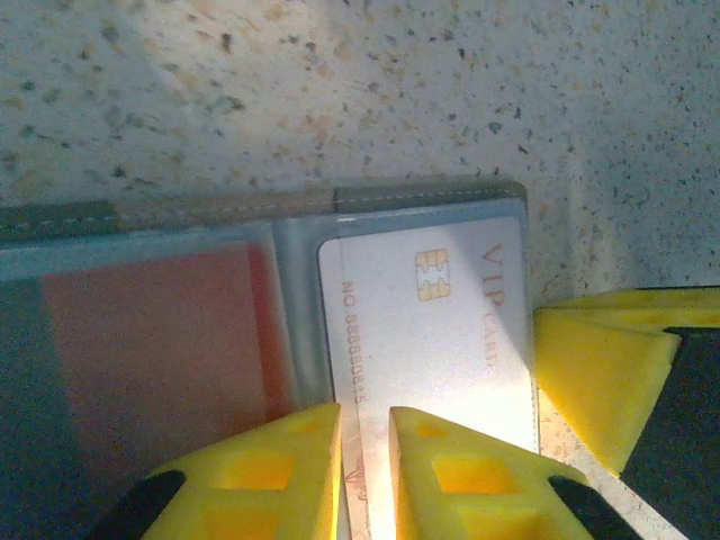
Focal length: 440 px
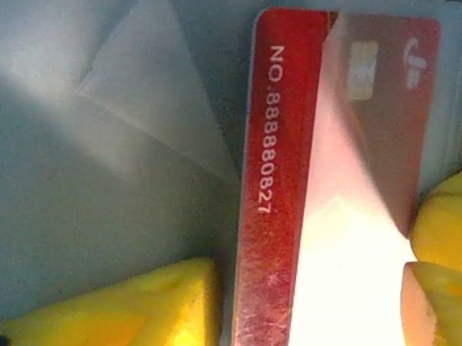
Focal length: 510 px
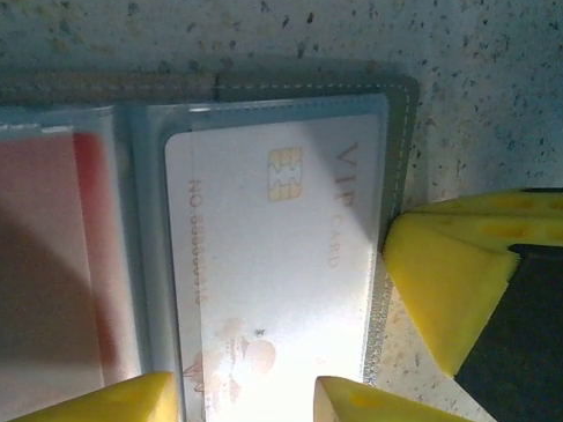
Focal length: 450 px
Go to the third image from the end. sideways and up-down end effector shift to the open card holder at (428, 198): Right by 0.015 metres; up by 0.039 metres.
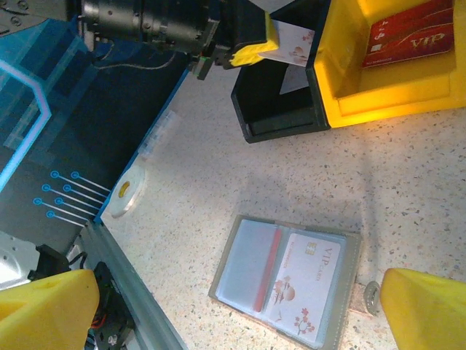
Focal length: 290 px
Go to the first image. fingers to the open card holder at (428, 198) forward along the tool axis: 0.039 metres.
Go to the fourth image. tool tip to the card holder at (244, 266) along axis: 0.169 metres.
